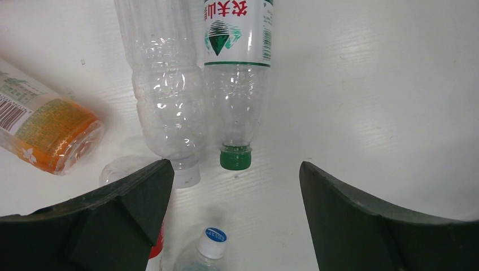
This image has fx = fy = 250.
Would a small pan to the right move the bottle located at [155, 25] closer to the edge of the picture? Yes
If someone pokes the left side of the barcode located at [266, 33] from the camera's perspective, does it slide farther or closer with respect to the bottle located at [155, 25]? Farther
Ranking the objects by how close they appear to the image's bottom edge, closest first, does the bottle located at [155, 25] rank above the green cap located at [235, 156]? No
